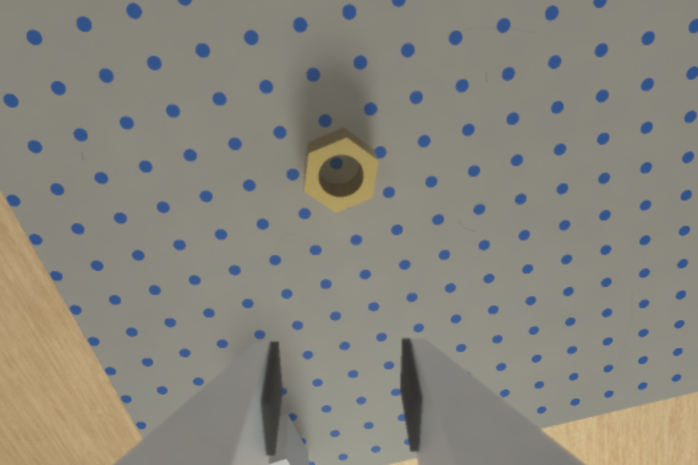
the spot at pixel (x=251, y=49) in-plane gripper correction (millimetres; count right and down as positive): -37, -61
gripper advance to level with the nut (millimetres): 125
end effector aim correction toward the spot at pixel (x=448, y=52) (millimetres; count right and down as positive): +51, -58
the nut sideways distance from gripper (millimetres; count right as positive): +4
